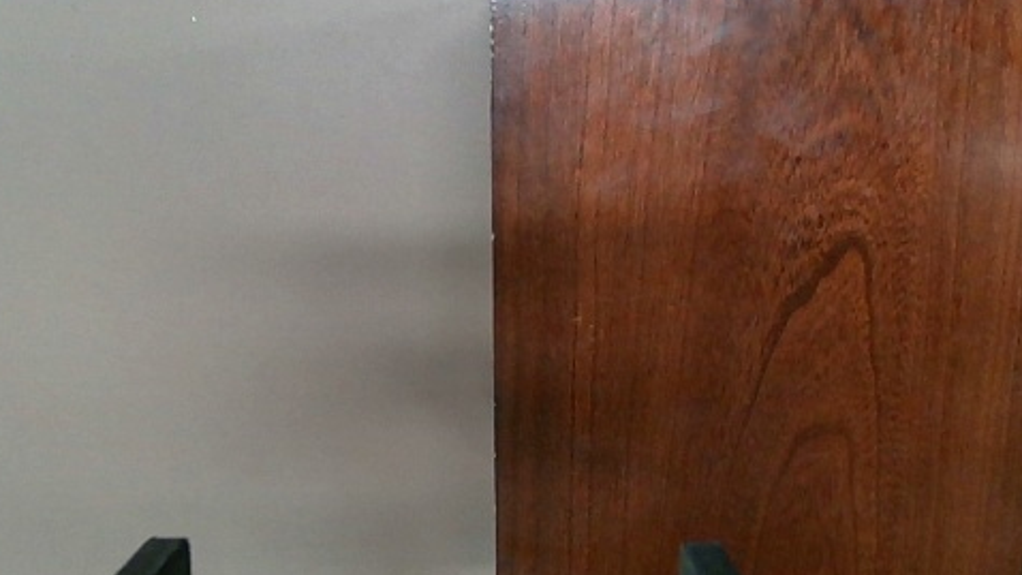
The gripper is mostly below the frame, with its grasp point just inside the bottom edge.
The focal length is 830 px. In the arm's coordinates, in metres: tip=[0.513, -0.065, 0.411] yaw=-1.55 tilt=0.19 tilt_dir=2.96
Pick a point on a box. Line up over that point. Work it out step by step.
Box: at (792, 311)
Going straight down, the gripper lands at: (494, 180)
Gap right in the image: about 0.138 m
Gap up in the image: about -0.022 m
Image right, in the arm's axes = (cos(yaw), sin(yaw)) = (cos(-1.55), sin(-1.55)) = (0.021, -1.000)
Image up, in the arm's axes = (-sin(yaw), cos(yaw)) = (1.000, 0.021)
Move = gap right * image right + gap up * image up = 0.138 * (0.021, -1.000) + (-0.022) * (1.000, 0.021) = (-0.019, -0.138) m
Target = tip + move = (0.513, -0.065) + (-0.019, -0.138) = (0.494, -0.203) m
Length of the move = sqrt((-0.019)^2 + (-0.138)^2) = 0.139 m
Lined up already (within 0.02 m)? 0.139 >= 0.02, so no
